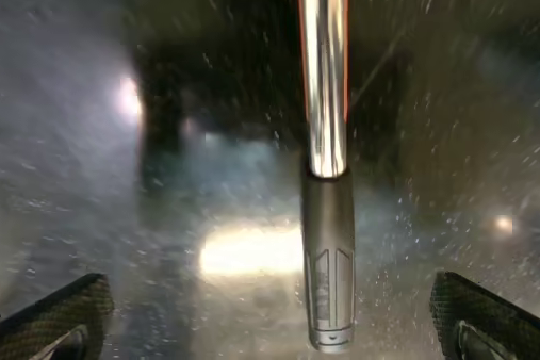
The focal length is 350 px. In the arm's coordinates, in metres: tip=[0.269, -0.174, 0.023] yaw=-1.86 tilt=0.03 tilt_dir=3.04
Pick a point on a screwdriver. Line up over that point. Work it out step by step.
Screwdriver: at (326, 256)
Spot straight below the gripper: (273, 234)
Offset right in the picture ≈ 0.016 m
Offset up in the picture ≈ 0.002 m
Picture right, in the arm's axes = (cos(yaw), sin(yaw)) = (cos(-1.86), sin(-1.86)) = (-0.285, -0.958)
Picture up, in the arm's axes = (-sin(yaw), cos(yaw)) = (0.958, -0.285)
Move = offset right × picture right + offset up × picture up = 0.016 × (-0.285, -0.958) + 0.002 × (0.958, -0.285) = (-0.003, -0.016) m
Goal = tip + move = (0.269, -0.174) + (-0.003, -0.016) = (0.266, -0.190) m
Distance to move = √((-0.003)² + (-0.016)²) = 0.016 m
Lined up to begin with (within 0.02 m)? 0.016 < 0.02, so yes
